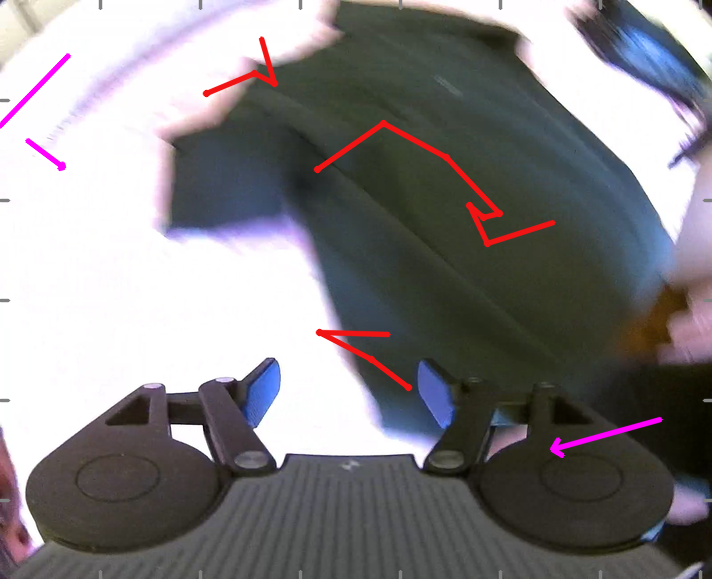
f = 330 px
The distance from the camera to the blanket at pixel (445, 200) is 33.5 cm.
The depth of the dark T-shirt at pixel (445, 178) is 34.4 cm.
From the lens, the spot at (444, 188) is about 34.0 cm away.
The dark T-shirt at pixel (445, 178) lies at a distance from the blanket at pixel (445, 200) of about 3.0 cm.
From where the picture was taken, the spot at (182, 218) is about 33.6 cm away.
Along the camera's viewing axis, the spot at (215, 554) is 3.4 cm out.
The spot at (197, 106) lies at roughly 39.7 cm from the camera.
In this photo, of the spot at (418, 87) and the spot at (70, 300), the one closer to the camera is the spot at (70, 300).
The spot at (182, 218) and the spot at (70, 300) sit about 19.8 cm from each other.
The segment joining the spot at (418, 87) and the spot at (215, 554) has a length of 48.8 cm.
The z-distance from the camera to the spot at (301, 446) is 26.6 cm.
